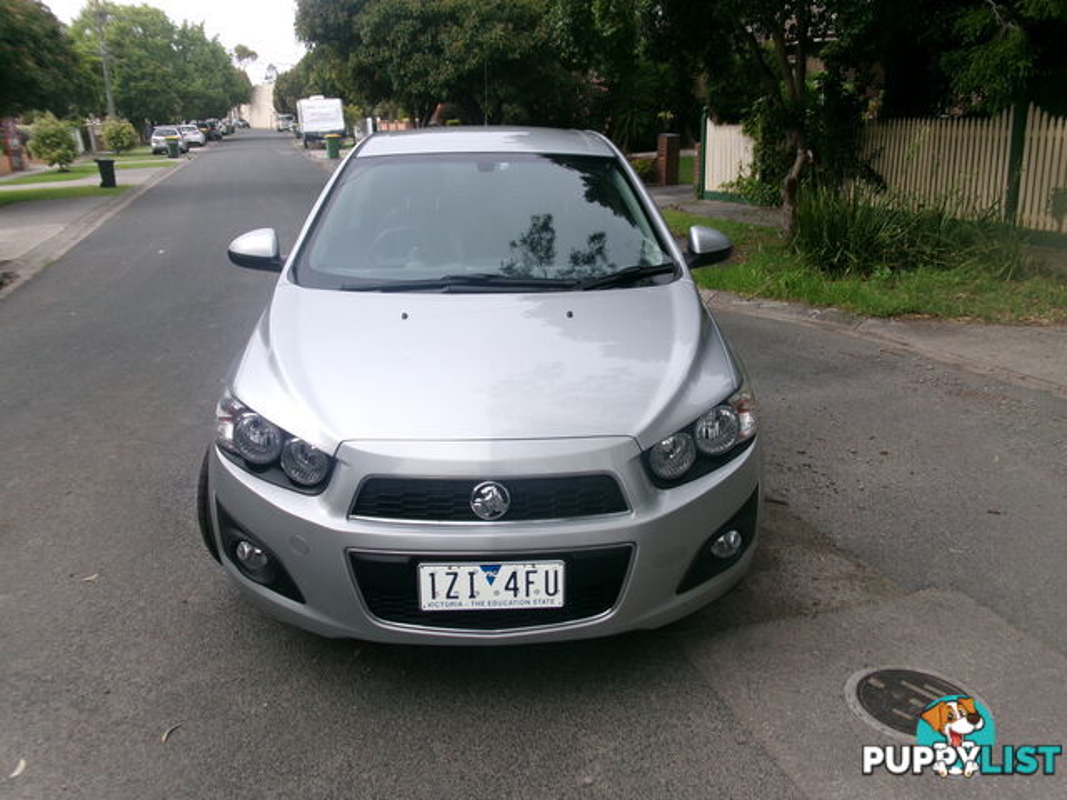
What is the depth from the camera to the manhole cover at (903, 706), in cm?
295.5
